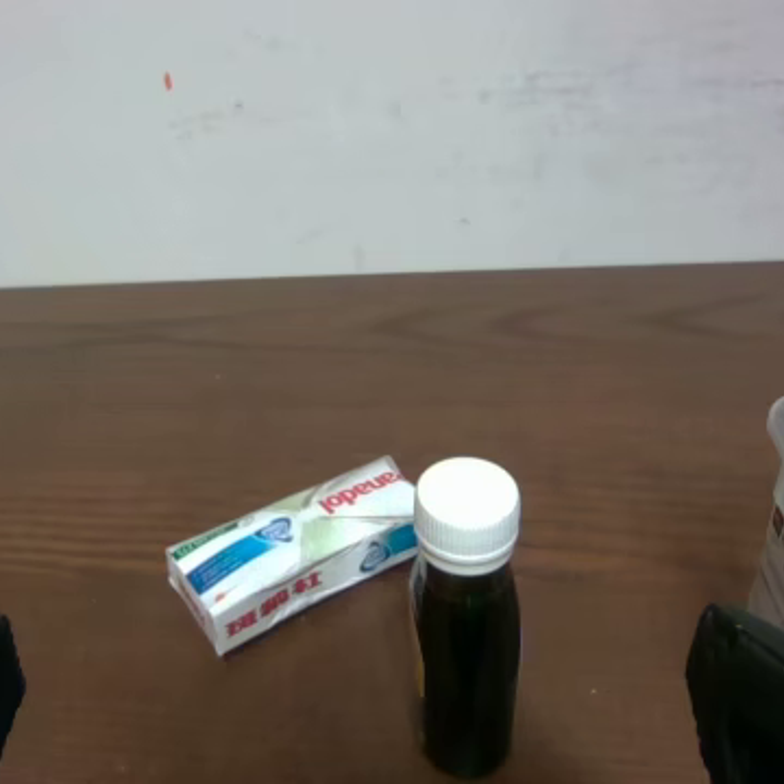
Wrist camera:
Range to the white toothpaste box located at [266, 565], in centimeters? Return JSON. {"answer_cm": 28.8}
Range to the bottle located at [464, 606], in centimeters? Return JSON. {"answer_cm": 20.0}
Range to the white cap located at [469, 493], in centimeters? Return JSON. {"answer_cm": 19.7}
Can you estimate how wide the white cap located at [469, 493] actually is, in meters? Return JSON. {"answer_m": 0.027}
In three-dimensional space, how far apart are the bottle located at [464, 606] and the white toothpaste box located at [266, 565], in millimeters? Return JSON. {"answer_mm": 110}
